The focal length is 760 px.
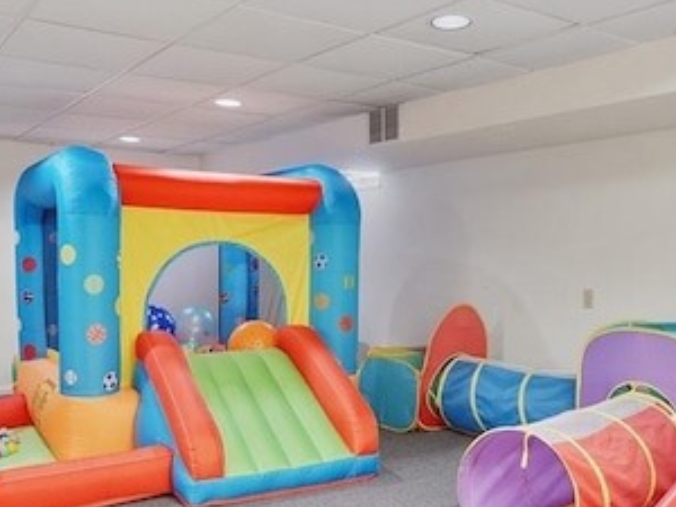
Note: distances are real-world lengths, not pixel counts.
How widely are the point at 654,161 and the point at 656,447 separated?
2.12 meters

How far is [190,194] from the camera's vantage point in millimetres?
5013

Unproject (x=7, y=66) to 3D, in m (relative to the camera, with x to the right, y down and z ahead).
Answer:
(-1.99, -1.13, 4.74)

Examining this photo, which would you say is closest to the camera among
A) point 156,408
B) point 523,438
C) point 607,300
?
point 523,438

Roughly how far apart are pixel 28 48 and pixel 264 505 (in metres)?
2.84

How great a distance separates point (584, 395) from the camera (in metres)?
4.70

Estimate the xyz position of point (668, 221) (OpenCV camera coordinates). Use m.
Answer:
(2.18, -0.21, 4.94)

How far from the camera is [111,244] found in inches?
179

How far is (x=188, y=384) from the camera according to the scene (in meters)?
4.46

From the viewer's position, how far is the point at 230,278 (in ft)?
25.7

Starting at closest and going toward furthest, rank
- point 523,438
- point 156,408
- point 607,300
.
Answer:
point 523,438, point 156,408, point 607,300

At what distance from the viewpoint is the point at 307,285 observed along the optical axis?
214 inches

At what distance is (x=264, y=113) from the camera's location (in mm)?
6203

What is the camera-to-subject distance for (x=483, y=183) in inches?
245

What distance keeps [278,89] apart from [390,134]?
1.00 meters

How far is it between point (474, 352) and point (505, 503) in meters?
2.30

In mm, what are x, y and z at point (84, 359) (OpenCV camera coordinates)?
(-1475, 620, 4531)

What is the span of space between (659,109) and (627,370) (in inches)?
60.6

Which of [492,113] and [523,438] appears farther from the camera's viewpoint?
[492,113]

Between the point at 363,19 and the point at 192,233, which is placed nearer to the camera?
the point at 363,19

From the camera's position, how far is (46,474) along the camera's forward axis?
397cm

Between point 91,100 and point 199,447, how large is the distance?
289 centimetres

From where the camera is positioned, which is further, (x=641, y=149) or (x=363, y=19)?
(x=641, y=149)
